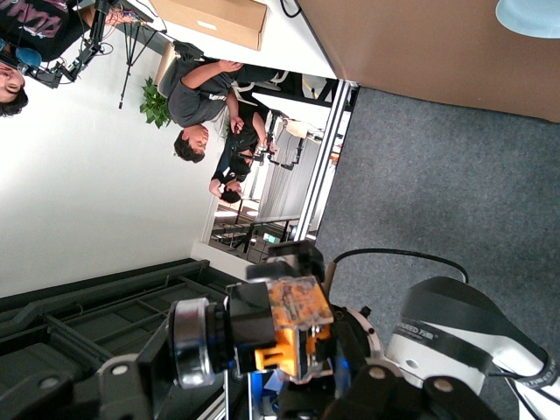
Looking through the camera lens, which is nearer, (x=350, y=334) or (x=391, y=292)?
(x=350, y=334)

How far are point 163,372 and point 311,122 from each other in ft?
8.050

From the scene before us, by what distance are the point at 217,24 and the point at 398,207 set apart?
0.867 m

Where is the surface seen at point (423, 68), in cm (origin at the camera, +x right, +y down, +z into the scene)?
(40.1, -40.5, 95.1)

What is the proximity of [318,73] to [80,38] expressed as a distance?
108.0cm

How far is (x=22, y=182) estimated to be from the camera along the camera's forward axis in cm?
329.8

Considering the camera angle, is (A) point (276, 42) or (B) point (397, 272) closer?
(A) point (276, 42)

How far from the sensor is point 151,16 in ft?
3.745

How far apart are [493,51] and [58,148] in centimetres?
395.3

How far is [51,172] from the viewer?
351.6 cm

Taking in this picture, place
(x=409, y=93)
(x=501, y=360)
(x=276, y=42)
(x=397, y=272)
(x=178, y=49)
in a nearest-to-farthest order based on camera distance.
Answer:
(x=501, y=360) < (x=276, y=42) < (x=409, y=93) < (x=397, y=272) < (x=178, y=49)

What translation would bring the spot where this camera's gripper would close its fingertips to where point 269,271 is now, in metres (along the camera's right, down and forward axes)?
(0.001, -0.017, 0.078)

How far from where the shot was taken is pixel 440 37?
2.468 feet

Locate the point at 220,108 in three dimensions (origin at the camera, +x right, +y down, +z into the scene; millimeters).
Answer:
(-462, -773, 2546)

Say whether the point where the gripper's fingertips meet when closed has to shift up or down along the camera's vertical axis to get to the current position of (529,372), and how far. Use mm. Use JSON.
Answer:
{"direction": "down", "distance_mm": 117}

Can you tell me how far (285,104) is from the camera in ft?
7.087

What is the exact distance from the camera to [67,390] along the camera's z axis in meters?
0.103

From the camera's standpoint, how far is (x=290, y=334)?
0.133 meters

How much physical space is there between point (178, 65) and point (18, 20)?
99.1cm

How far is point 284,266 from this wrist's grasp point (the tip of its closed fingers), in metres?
0.087

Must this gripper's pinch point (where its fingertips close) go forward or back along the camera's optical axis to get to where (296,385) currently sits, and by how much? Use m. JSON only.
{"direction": "forward", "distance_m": 0.072}

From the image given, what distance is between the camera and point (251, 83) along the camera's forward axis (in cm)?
245.1

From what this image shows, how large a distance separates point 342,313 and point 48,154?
4.044 meters

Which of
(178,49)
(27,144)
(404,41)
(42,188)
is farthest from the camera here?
(42,188)

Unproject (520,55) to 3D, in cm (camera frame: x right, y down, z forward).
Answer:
(52.0, -34.1, 73.3)

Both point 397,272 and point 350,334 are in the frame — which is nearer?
point 350,334

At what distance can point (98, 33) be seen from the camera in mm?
1050
